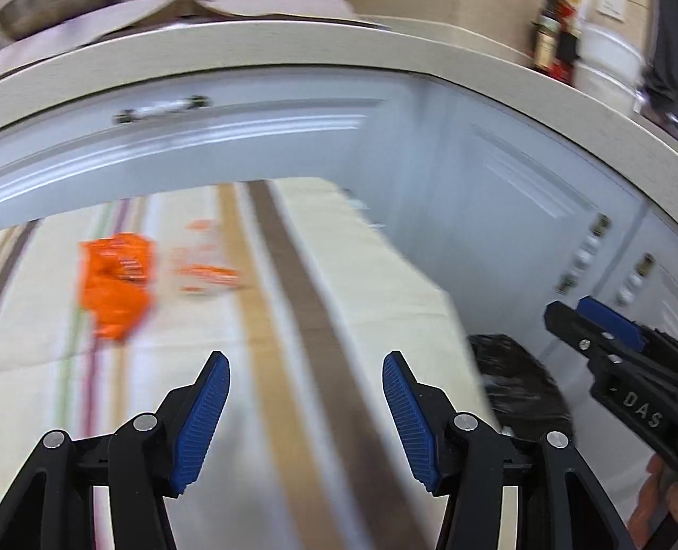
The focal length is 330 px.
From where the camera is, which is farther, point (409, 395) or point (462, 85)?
point (462, 85)

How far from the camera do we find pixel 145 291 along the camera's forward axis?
0.624ft

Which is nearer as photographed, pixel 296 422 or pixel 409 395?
pixel 409 395

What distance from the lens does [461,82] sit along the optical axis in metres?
0.401

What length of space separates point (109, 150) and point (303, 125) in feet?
0.910

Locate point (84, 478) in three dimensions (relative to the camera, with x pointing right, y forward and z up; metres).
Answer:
(-0.065, 0.054, -0.054)

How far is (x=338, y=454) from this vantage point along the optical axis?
150mm

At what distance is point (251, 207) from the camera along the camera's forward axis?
0.308 m

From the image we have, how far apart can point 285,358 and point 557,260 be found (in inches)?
14.78

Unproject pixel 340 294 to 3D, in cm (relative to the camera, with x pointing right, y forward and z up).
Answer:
(0.1, 23.4, -1.4)

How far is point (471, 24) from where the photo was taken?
0.491m

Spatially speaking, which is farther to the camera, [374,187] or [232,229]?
[374,187]

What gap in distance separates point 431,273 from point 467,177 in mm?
211

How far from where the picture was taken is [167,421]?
0.243 feet

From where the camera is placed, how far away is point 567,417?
0.355m

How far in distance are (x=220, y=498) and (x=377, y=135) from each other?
0.538 meters

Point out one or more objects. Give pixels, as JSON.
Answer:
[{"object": "striped cream tablecloth", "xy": [13, 316]}]

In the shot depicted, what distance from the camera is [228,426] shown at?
0.153 m
